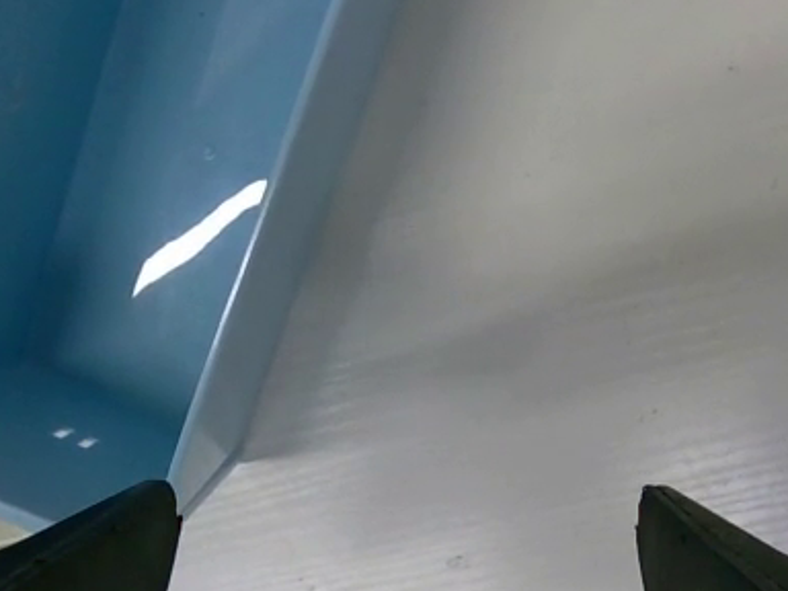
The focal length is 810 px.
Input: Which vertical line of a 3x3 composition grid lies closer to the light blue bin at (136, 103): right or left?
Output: Left
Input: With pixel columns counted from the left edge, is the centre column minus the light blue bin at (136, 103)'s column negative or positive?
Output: Positive
